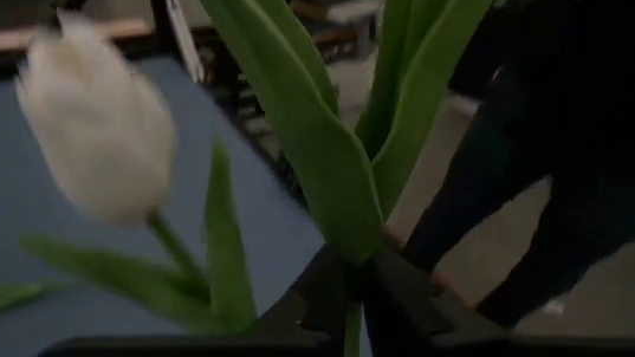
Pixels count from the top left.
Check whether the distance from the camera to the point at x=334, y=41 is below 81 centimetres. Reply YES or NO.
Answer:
NO
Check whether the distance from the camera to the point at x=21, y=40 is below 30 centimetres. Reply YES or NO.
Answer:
NO
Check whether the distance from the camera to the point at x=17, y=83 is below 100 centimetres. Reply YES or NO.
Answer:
YES
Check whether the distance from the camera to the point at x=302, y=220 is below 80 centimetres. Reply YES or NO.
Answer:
YES
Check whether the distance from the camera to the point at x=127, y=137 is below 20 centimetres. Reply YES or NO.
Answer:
YES
